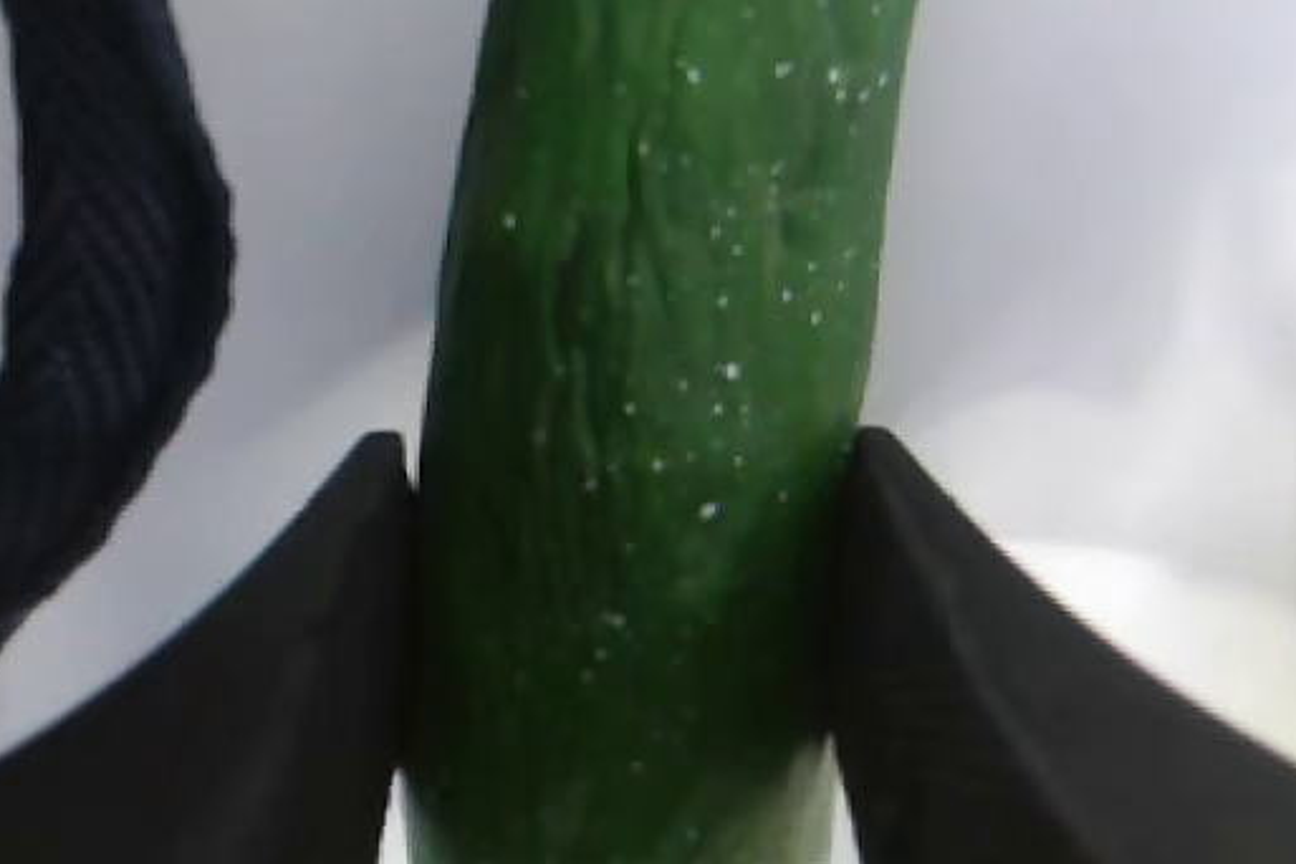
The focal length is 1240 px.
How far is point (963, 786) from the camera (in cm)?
7.5
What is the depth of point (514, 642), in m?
0.100
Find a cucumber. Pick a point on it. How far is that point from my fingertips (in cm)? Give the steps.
Where the fingertips would meet: at (620, 514), depth ≈ 12.1 cm
Cucumber: at (668, 226), depth ≈ 9.5 cm
Forward = object depth - fingertip depth = 9.5 - 12.1 = -2.6 cm
Right of the fingertips ≈ 0.4 cm
Down from the fingertips ≈ -2.8 cm
Distance = √(forward² + right² + down²) = √((-2.6)² + 0.4² + (-2.8)²) = 3.8 cm
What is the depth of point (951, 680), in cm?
7.8
